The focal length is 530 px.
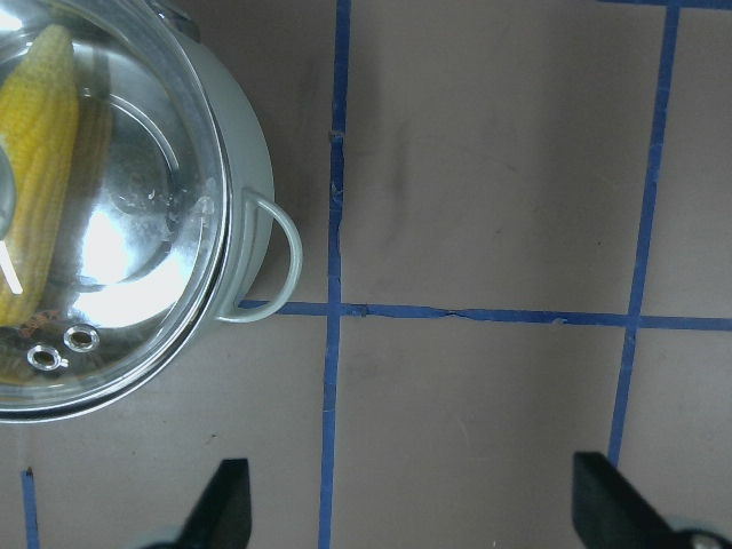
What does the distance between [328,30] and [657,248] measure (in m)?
0.29

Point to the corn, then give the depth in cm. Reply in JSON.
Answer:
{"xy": [40, 149], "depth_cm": 29.9}

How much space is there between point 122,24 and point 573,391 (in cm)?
39.6

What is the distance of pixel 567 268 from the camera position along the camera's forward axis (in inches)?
16.15

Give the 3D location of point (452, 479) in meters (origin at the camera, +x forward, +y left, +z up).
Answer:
(0.441, -0.070, -0.169)

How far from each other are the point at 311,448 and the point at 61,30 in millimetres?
336

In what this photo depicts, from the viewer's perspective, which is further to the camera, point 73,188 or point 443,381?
point 443,381

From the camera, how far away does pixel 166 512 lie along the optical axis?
1.441ft

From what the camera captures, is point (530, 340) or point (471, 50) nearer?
point (471, 50)

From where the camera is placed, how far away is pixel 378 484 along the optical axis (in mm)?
440

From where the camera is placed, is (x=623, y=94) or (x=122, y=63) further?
(x=623, y=94)

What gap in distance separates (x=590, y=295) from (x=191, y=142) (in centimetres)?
31.3

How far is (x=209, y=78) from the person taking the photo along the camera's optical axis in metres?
0.27

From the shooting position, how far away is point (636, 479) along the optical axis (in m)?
0.44

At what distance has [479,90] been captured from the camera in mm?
384

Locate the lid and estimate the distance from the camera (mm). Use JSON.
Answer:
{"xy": [127, 264], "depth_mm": 354}

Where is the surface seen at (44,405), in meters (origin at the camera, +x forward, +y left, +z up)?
(0.281, 0.172, -0.069)

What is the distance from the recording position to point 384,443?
0.43m

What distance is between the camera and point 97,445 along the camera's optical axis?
42.4 cm
